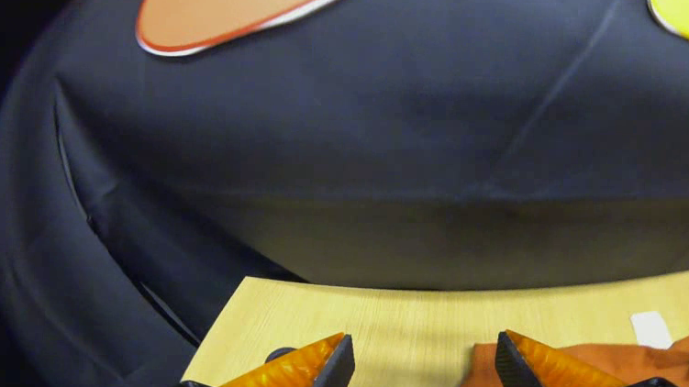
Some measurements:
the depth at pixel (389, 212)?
That's 262 millimeters.
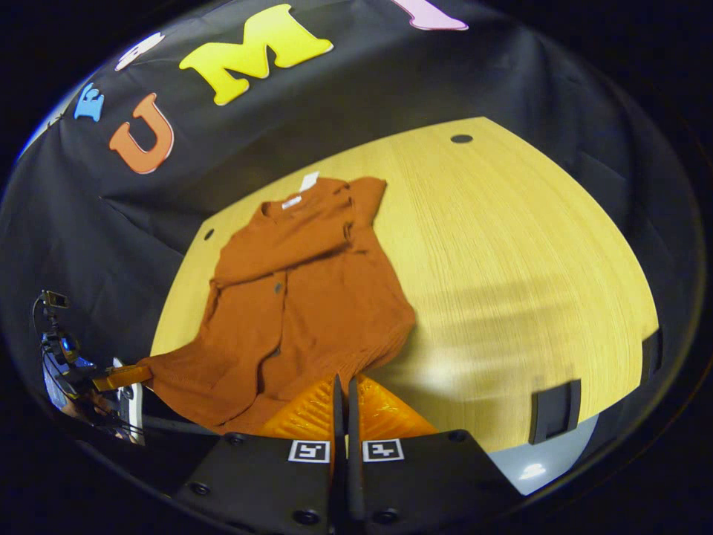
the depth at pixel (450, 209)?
That's 355 millimeters.
